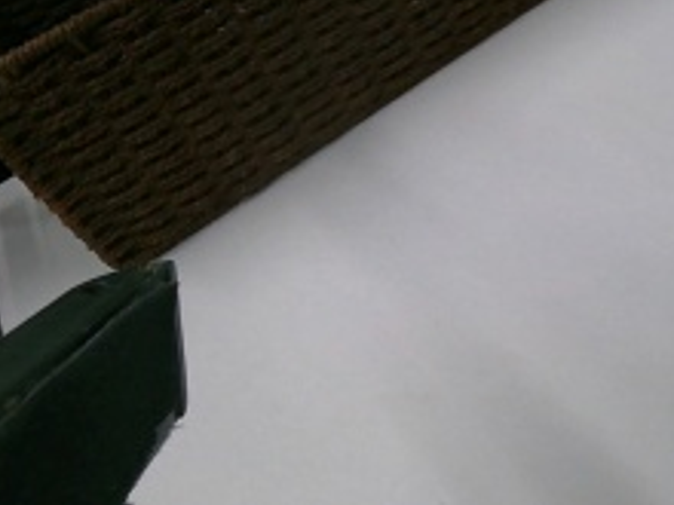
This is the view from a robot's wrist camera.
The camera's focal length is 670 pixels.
Between pixel [614, 179] and pixel [271, 221], how far is it, in inches? Leave out the unit.
6.9
How far away does pixel [75, 172] sit from the point where this was shot, in inches? Leave out the unit.
13.1
Estimate, in the real 3D scene, the distance from pixel [571, 200] to pixel [510, 179]. Give it in inches. Leave out the unit.
1.4
Find how much deeper pixel [614, 179] is than pixel [68, 466] in this image. Give it in inches. Leave out the unit.
8.1
